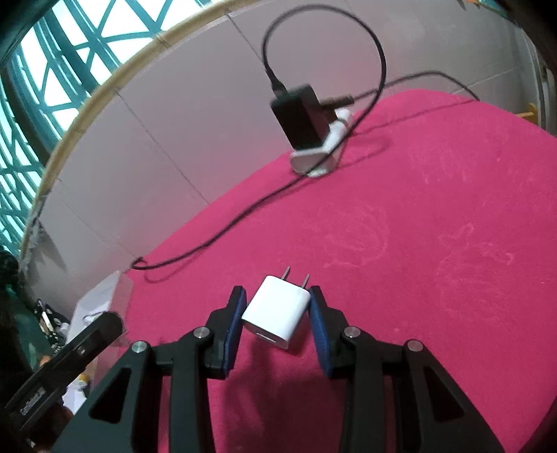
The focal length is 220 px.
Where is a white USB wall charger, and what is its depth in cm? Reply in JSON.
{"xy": [279, 312], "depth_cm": 9.8}
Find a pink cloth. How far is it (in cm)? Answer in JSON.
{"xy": [418, 244], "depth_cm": 12.4}
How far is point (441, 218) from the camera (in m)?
0.123
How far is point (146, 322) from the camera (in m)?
0.226
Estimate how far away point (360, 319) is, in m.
0.116
